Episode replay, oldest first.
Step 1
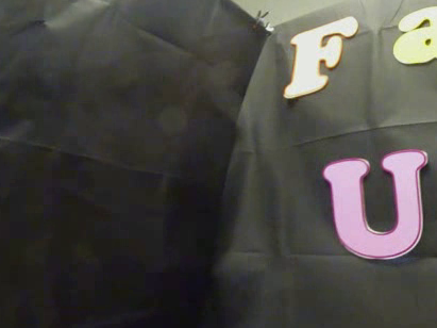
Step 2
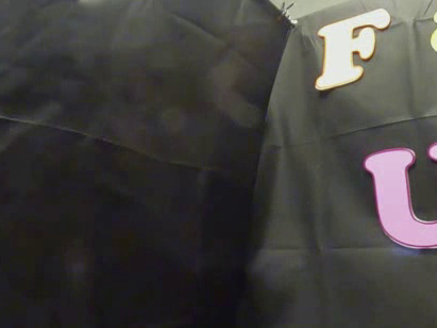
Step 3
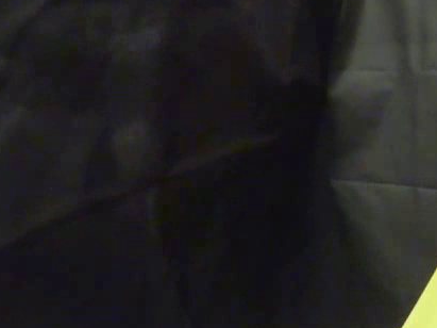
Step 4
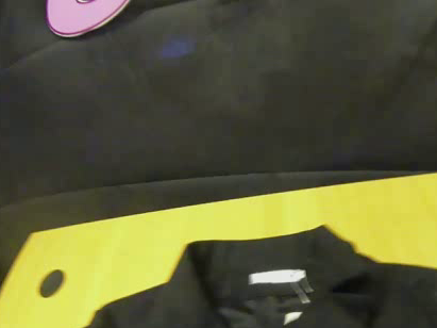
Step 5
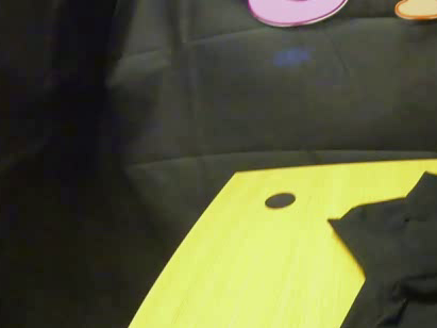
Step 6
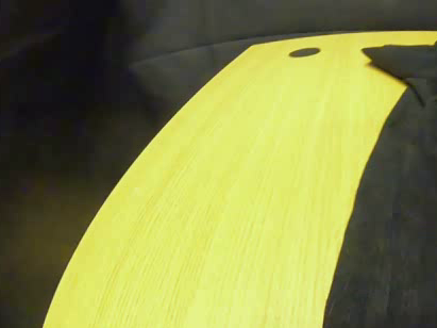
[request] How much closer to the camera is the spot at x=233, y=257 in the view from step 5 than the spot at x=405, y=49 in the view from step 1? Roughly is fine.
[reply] 37 cm
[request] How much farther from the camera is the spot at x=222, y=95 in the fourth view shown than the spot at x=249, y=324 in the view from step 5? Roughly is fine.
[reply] 23 cm
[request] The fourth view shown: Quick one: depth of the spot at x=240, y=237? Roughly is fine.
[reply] 40 cm
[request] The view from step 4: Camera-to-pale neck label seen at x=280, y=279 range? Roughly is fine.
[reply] 30 cm
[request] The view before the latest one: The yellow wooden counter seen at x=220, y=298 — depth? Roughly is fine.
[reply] 36 cm
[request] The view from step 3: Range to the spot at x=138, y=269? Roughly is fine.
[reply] 42 cm
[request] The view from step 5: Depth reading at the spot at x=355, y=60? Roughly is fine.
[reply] 66 cm
